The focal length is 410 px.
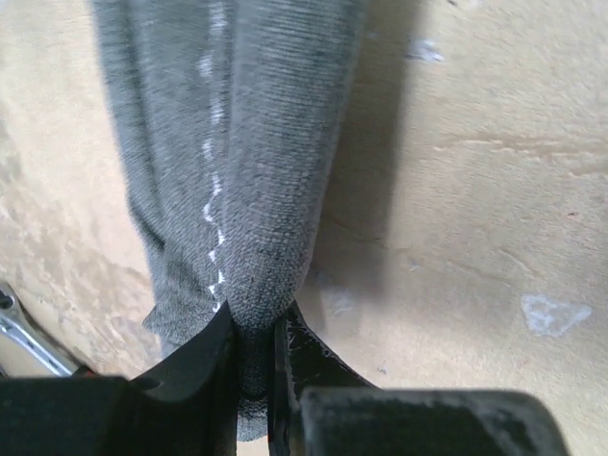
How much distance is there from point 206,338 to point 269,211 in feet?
0.117

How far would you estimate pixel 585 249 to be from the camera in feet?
0.363

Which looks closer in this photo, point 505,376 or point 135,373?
point 505,376

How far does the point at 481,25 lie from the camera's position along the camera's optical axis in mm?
94

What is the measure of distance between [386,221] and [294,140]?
0.044 metres

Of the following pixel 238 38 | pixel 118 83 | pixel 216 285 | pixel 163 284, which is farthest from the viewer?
pixel 163 284

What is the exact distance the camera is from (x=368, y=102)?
0.112 metres

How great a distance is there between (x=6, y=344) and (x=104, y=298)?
0.585ft

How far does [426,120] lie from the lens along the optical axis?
109mm

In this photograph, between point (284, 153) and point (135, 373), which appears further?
point (135, 373)

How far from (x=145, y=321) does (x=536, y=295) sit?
0.175m

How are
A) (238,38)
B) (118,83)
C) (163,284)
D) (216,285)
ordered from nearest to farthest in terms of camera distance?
(238,38), (118,83), (216,285), (163,284)

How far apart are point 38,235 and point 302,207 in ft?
0.592

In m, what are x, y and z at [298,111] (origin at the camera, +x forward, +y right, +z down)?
(0.099, -0.001, -0.028)

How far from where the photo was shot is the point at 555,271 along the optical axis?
117 mm

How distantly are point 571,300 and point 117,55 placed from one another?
15.8cm

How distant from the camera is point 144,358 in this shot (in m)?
0.243

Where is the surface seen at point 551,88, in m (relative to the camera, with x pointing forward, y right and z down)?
(0.095, 0.056, -0.031)

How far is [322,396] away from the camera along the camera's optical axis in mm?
34

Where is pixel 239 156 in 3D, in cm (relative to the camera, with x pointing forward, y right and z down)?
(10.7, -1.7, -1.9)

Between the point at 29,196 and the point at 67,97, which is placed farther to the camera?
the point at 29,196

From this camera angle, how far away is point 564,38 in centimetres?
8.9

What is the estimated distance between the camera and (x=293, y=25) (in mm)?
91
